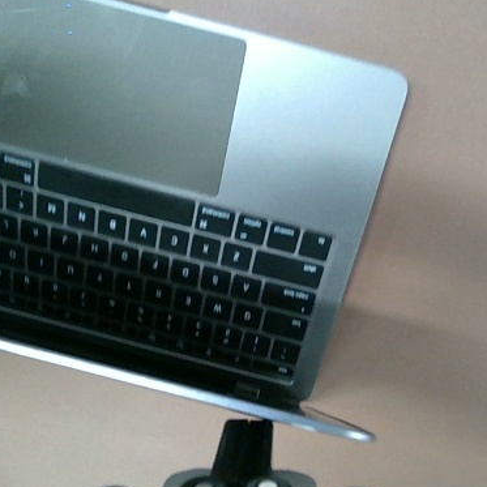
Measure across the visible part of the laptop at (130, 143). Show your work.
Physical span ≈ 21.2 cm
Edge pixels: (73, 367), (165, 10)
Apparent span = √((165 − 73)² + (367 − 10)²) = 369 px
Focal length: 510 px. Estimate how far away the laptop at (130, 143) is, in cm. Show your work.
Depth = focal length × physical span / apparent span = 510 × 21.2 / 369 = 29.3 cm
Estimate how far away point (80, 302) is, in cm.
31.8
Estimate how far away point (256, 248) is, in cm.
29.5
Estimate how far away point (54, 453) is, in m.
0.381
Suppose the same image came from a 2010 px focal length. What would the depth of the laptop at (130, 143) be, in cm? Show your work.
Depth = focal length × physical span / apparent span = 2010 × 21.2 / 369 = 115.5 cm
